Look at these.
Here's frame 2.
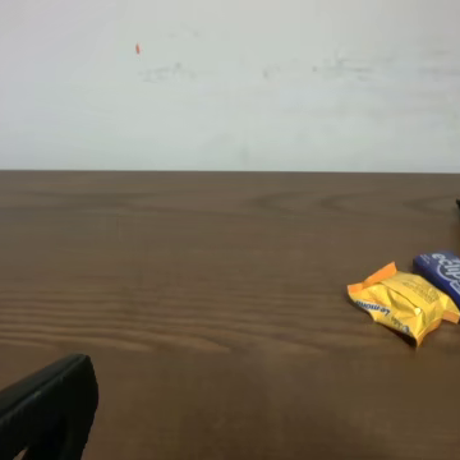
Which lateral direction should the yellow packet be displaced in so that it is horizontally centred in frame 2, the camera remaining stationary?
left
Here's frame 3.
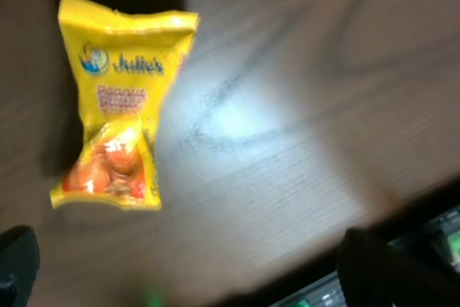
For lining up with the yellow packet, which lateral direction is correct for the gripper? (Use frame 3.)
left
